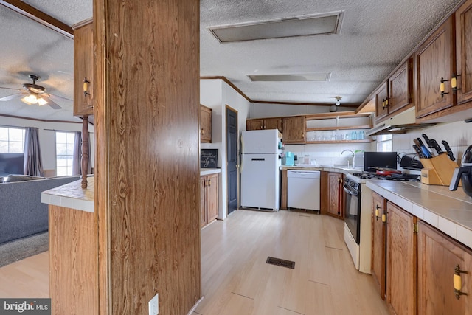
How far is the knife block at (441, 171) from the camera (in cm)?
153.7
